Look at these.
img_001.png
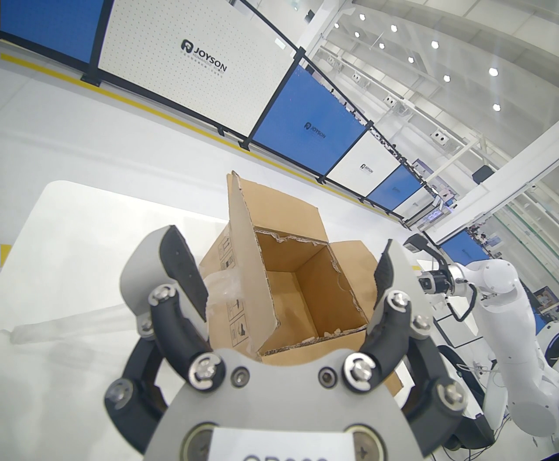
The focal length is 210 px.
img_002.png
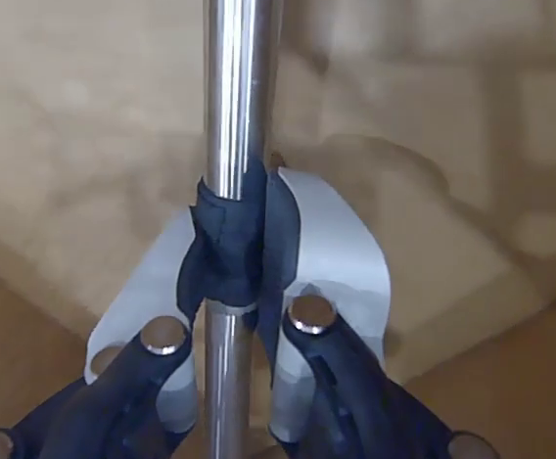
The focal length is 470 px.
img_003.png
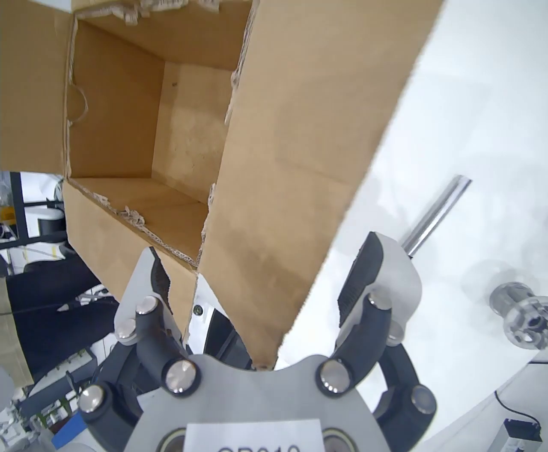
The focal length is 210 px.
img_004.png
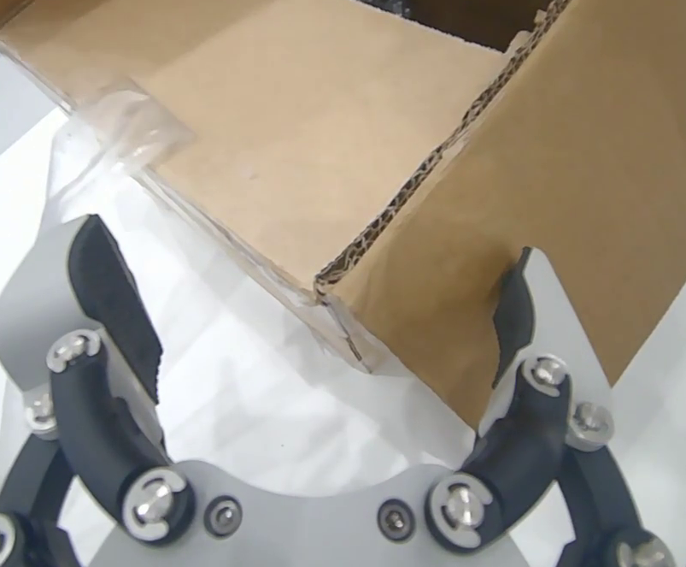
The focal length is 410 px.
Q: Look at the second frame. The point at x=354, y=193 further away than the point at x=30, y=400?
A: no
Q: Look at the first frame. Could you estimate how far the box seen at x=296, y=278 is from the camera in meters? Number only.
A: 0.64
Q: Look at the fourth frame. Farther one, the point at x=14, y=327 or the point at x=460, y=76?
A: point at x=460, y=76
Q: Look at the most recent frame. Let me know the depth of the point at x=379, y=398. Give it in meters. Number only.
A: 0.25
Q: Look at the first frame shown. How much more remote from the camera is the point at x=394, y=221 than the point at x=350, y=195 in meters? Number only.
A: 0.98
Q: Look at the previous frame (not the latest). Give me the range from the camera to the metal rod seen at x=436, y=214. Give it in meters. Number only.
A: 0.24
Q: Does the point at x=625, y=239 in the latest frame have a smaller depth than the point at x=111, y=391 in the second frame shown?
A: no
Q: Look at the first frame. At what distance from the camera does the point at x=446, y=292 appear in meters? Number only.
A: 0.47
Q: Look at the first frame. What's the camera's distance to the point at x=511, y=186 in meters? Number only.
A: 4.08
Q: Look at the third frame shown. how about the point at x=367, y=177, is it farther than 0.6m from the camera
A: no
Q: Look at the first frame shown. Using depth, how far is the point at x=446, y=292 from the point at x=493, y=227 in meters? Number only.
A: 8.02
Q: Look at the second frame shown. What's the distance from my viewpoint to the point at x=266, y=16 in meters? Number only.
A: 0.09
